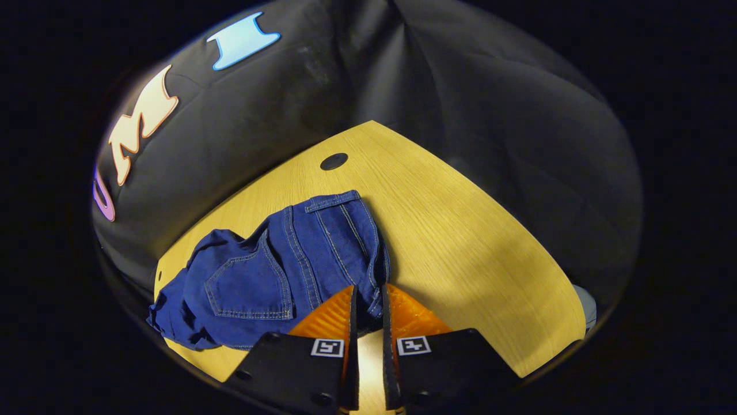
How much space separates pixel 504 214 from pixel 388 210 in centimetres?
13.9

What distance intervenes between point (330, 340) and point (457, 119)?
2.025 feet

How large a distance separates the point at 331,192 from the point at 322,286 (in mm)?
169

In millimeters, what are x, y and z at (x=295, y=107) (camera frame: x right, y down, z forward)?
(-167, -269, 337)

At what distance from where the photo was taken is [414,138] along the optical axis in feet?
1.77

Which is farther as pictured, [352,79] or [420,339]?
[352,79]

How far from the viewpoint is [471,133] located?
0.45 meters

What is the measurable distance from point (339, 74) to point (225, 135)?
0.30 meters

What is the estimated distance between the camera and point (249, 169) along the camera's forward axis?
1.252 ft

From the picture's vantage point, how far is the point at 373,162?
0.30m

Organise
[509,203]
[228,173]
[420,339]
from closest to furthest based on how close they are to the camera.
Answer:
[420,339] → [228,173] → [509,203]

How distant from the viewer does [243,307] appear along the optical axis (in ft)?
0.46

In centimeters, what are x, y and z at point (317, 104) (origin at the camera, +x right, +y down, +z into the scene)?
(-12.2, -28.5, 35.7)

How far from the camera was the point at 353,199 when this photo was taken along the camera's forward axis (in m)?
0.21

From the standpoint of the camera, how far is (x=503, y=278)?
0.13 m

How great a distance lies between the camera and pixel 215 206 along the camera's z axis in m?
0.39

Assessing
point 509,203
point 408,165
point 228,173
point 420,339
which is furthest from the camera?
point 509,203

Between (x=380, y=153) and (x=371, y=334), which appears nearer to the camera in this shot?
(x=371, y=334)

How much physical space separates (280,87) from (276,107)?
56mm

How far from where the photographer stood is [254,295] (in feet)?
0.49

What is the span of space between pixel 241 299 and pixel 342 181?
0.24 metres

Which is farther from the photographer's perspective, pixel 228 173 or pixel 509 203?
pixel 509 203

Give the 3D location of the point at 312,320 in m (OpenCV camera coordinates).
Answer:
(-0.032, 0.068, 0.083)
